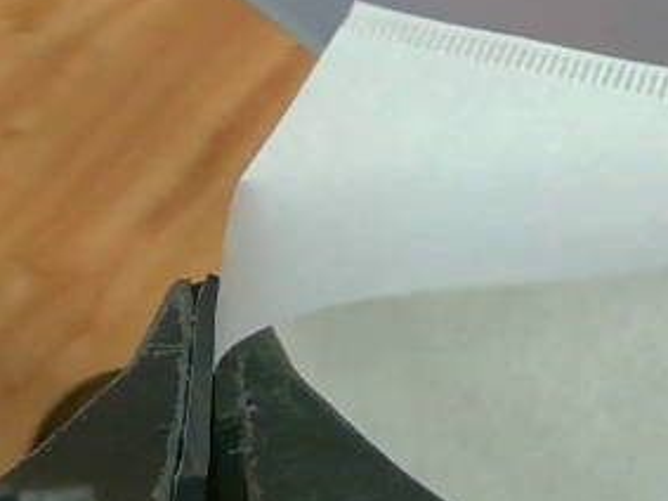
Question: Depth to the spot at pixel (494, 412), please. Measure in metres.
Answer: 0.156 metres

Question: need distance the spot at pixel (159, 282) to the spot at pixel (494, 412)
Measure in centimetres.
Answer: 52.6 centimetres

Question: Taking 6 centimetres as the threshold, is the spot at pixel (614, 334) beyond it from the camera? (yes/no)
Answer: Yes

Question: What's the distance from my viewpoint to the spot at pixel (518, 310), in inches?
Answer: 6.2 inches

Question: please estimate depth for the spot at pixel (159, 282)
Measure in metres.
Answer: 0.663 metres

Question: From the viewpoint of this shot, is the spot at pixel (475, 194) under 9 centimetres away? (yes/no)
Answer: No

